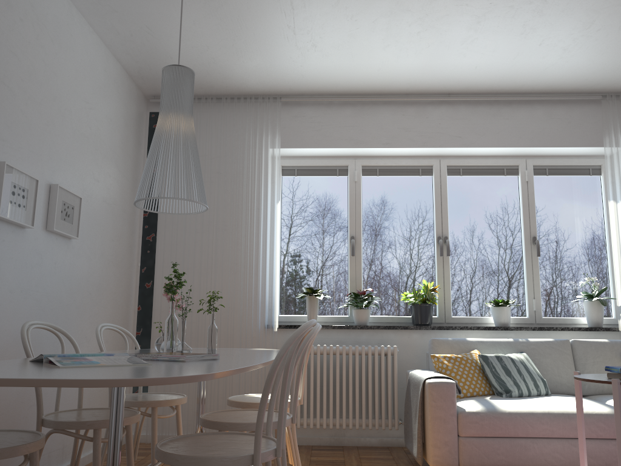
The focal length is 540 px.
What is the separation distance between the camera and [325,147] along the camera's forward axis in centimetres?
464

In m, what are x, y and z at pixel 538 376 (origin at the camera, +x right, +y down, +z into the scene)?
(1.56, 0.92, 3.68)

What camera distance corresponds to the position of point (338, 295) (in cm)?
469

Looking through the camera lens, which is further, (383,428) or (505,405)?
(383,428)

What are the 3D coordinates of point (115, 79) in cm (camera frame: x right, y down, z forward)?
(-148, -123, 407)

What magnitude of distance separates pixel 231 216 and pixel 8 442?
2.88 metres

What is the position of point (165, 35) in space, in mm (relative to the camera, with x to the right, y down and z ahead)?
(-1008, -1442, 3749)

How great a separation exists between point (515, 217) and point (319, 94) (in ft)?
6.66

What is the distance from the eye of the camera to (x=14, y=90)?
276cm

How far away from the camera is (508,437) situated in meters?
3.15

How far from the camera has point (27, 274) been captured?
2.89 metres

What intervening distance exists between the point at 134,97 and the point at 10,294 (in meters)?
2.27

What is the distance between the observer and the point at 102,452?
2.81m

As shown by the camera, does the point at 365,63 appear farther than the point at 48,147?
Yes

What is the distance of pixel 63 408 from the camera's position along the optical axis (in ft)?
10.8

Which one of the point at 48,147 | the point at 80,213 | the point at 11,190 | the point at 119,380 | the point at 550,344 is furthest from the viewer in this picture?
the point at 550,344

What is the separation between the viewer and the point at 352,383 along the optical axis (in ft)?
13.5

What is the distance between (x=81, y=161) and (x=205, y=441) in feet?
7.80

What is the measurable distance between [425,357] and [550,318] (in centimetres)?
117

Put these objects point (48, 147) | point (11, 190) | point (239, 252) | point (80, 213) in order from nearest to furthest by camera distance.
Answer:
point (11, 190), point (48, 147), point (80, 213), point (239, 252)

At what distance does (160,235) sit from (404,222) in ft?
6.91

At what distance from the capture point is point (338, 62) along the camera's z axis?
410cm

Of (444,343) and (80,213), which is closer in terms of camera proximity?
(80,213)
